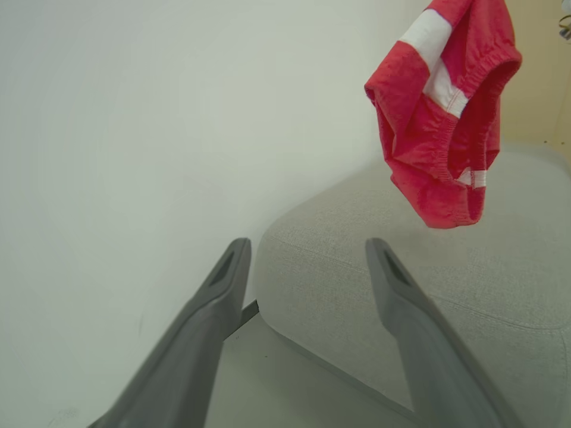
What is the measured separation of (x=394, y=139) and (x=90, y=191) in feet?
1.476

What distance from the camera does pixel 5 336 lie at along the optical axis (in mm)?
435

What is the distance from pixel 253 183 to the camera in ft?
2.292

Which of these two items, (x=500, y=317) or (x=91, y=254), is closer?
(x=500, y=317)

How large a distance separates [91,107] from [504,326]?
627 mm

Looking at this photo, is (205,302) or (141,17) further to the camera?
(141,17)

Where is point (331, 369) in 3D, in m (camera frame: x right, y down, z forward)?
(0.102, 0.348, 0.647)

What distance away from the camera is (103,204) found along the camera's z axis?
48.6 cm

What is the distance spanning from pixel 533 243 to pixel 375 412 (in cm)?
42.4

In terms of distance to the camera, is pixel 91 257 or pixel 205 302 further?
pixel 91 257

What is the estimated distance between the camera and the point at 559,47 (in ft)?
4.162

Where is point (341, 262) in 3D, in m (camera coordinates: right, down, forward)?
(0.091, 0.080, 0.470)

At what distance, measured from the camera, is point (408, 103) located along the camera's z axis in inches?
11.19

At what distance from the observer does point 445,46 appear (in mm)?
266

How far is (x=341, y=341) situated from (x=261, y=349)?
31.0 centimetres

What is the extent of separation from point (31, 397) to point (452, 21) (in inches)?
30.07

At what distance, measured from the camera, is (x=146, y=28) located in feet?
1.489

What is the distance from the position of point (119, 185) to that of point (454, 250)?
1.762 ft

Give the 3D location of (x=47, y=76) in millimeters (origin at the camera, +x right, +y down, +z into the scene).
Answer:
(-312, -181, 392)

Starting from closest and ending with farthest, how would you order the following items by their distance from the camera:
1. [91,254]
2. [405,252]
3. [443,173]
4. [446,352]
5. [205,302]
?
[446,352], [205,302], [443,173], [405,252], [91,254]

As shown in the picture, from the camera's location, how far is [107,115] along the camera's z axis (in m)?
0.455

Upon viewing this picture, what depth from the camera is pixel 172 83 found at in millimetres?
506

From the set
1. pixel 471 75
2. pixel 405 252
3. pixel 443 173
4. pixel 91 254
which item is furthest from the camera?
pixel 91 254
